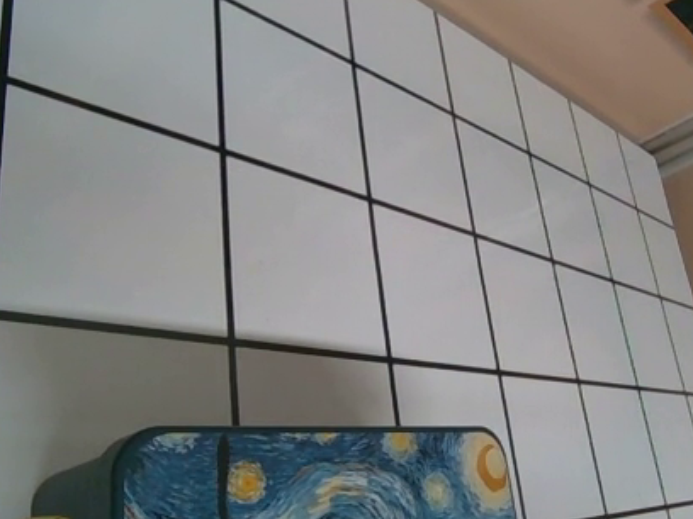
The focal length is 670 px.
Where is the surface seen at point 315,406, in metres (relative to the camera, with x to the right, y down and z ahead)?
(-0.015, 0.071, 0.324)

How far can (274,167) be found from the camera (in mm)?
365

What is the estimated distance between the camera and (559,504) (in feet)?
1.385

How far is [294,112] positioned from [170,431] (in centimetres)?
24.1

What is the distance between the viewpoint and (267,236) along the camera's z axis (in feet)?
1.131

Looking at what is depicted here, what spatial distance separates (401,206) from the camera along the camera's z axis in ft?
1.400

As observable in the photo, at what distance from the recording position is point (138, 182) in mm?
307

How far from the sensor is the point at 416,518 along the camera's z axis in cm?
23.9

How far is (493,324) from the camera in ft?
1.462

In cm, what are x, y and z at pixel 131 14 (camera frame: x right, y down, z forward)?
(-10.3, -11.8, 34.1)

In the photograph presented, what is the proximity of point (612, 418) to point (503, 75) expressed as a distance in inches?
12.09

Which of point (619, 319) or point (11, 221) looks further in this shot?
point (619, 319)

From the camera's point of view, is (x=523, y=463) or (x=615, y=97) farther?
(x=615, y=97)

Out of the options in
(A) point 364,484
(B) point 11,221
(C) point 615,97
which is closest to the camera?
(A) point 364,484

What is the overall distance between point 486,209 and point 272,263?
0.210m

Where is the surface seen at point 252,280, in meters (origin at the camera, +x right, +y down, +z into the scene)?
(-0.045, 0.011, 0.328)

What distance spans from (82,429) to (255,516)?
8.8 centimetres

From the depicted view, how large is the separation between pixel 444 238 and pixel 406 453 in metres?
0.220

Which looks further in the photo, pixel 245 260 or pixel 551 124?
pixel 551 124

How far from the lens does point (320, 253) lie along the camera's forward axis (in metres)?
0.365

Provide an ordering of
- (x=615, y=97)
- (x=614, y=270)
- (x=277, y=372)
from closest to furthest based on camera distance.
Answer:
1. (x=277, y=372)
2. (x=614, y=270)
3. (x=615, y=97)

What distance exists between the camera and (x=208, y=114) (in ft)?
1.143

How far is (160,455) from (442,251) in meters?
0.283
